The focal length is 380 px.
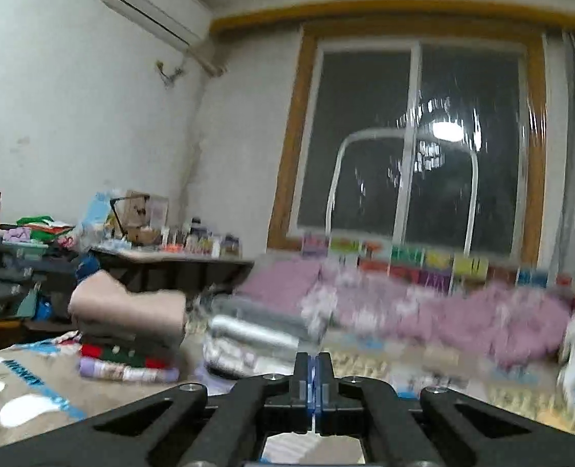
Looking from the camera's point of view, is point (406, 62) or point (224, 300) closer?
point (224, 300)

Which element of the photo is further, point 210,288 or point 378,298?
point 210,288

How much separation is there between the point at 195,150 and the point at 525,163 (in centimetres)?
214.4

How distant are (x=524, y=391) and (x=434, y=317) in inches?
26.08

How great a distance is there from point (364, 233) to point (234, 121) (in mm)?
1199

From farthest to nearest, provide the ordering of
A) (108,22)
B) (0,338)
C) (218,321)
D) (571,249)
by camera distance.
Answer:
(108,22) > (571,249) > (0,338) > (218,321)

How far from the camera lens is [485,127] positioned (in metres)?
1.836

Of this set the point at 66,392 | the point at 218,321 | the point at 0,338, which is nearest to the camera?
the point at 66,392

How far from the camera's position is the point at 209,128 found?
263.2cm

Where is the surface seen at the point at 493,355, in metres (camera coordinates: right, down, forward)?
(0.810, 0.468, 1.289)

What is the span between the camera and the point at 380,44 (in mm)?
2170

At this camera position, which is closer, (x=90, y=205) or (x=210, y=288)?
(x=90, y=205)

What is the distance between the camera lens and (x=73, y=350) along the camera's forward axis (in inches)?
31.51

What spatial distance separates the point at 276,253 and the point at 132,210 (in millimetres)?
900

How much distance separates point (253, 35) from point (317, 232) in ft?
5.186

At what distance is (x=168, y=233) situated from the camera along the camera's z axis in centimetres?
221.7

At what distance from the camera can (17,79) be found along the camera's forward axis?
4.728ft

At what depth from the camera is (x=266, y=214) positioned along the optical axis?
7.734 ft

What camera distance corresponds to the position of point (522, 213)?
171.4 centimetres

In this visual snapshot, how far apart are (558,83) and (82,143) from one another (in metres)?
2.617

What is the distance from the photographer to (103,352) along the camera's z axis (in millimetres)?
698

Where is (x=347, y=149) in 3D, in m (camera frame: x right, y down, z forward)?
(0.341, -0.493, 2.172)

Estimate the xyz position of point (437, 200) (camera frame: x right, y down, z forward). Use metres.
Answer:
(0.788, -0.187, 1.904)
